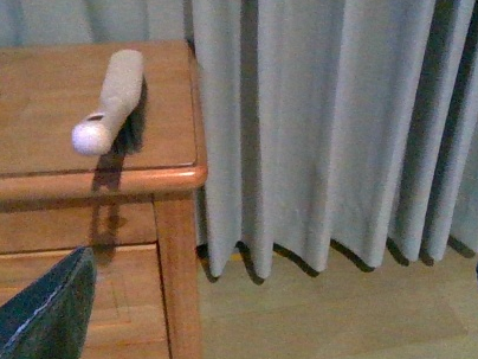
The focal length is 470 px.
Is the brush at pixel 112,101 right of the gripper or left of it?

Left.

Forward gap along the approach axis between gripper tips and the brush at pixel 112,101? A rough figure will do.

290 millimeters.

